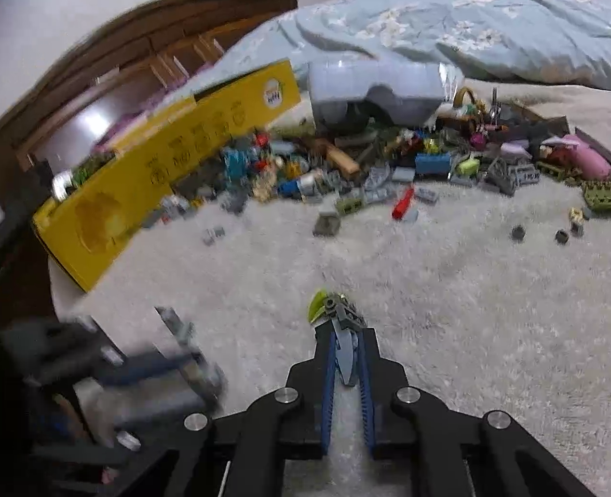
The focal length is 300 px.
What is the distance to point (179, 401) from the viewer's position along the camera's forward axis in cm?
11.4

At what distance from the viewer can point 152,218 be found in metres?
0.31

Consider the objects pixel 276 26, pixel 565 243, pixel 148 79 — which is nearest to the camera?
pixel 565 243

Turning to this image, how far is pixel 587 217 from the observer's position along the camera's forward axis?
0.11 meters

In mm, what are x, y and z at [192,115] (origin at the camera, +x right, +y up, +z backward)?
(-151, 172, -338)

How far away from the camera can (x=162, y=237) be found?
0.897ft

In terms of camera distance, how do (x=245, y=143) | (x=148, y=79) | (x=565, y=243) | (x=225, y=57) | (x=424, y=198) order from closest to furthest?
(x=565, y=243)
(x=424, y=198)
(x=245, y=143)
(x=225, y=57)
(x=148, y=79)

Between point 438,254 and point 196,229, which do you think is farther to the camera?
point 196,229

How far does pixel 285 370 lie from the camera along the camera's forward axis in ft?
0.41

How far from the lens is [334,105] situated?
21.9cm

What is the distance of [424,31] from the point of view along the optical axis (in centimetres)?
41.3

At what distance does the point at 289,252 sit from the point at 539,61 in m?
0.47

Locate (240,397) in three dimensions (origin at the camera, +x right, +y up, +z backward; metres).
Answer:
(-0.032, -0.069, -0.124)

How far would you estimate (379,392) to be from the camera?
0.260 feet

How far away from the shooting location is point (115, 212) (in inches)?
11.15

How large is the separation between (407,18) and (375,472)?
2.296 feet

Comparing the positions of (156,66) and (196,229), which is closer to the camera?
(196,229)

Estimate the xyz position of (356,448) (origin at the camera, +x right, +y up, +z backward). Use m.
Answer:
(0.017, -0.074, -0.090)

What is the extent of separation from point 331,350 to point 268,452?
0.05m

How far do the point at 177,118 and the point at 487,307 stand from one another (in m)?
0.37

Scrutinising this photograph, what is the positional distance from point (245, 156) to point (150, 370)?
212mm

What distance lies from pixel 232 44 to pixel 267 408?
66.38 inches

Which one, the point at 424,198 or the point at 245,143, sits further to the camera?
the point at 245,143
